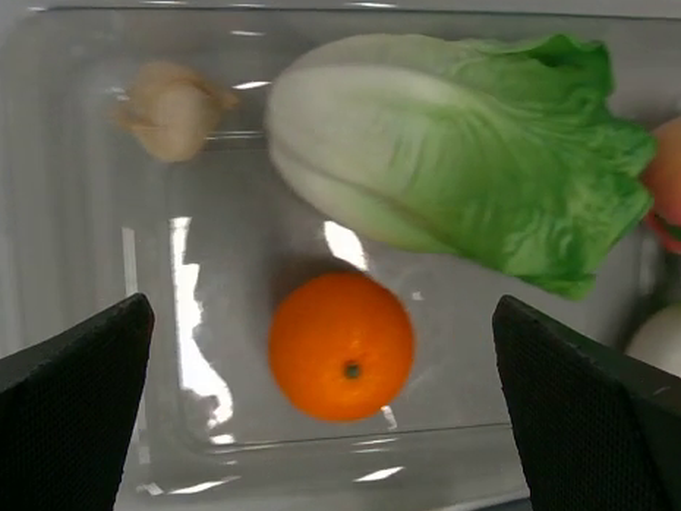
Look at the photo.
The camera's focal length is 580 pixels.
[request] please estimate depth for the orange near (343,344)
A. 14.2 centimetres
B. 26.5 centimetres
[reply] B
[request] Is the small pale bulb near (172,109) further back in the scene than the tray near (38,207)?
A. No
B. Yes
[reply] A
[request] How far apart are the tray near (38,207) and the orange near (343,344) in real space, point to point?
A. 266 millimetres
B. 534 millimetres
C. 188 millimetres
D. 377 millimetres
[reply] C
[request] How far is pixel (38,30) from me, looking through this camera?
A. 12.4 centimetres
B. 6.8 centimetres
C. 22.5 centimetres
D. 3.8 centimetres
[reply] C
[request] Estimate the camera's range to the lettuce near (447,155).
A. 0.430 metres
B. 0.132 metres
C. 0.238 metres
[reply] C
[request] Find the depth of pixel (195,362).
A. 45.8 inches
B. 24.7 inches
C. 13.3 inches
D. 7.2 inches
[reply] C
